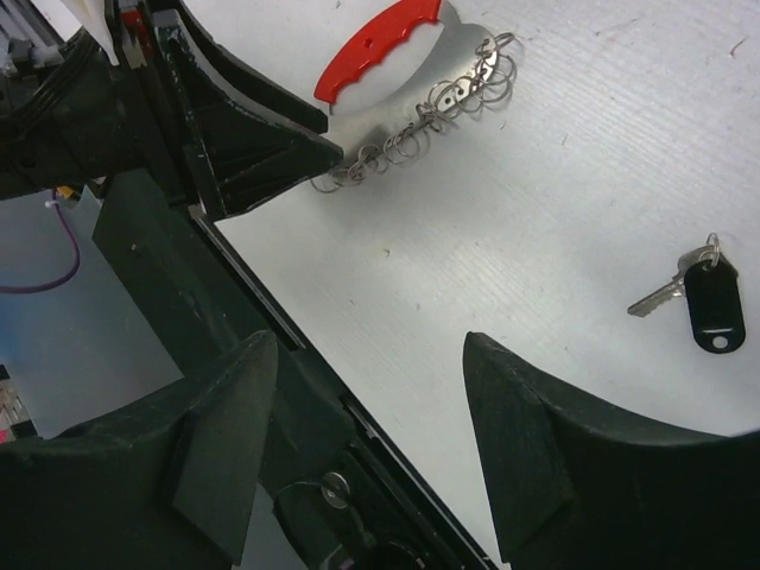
Operator: In image terms, which way, left or right, should the gripper shift to go from the black-tagged key near (x=710, y=285) over to the red grip?
Options: right | left
Robot: left
Operator: Would you agree or disagree with calling it a mistake to say the black-tagged key near (x=710, y=285) is left of the gripper from the camera's view?
Options: agree | disagree
Robot: agree
Operator: With left and right reversed by mistake, which of the red grip or the silver key near (x=669, y=291) would be picked as 'the one on the right'?
Options: the silver key | the red grip
Robot: the red grip
